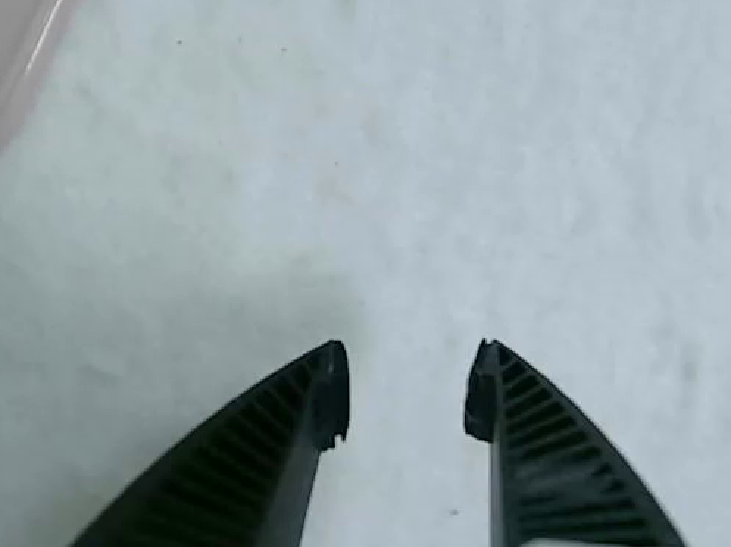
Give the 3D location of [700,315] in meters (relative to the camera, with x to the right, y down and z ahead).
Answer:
(0.114, 0.014, 0.220)

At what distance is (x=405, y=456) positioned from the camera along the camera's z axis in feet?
0.598

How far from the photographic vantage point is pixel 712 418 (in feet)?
0.693

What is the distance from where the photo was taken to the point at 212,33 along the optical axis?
20.0 cm

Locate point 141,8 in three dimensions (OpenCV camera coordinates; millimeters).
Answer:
(-64, -76, 196)

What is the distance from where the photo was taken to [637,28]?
24.4 centimetres

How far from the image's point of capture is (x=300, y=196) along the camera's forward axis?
0.194 meters

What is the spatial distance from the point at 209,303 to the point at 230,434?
78 mm

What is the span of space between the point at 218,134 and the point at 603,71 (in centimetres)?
13.7

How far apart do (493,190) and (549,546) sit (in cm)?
14.7

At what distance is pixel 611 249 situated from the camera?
8.55 inches

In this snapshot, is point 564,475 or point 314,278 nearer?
point 564,475

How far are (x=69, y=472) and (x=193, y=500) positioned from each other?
0.083m

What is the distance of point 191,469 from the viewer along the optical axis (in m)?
0.099

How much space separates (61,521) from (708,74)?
258 mm

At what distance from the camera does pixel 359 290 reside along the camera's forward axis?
0.627 ft

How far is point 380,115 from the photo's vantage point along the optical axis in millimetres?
207

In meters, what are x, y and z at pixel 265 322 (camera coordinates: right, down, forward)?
(-0.027, 0.013, 0.182)

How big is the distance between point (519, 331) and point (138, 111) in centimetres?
12.7

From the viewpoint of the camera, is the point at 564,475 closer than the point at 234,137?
Yes
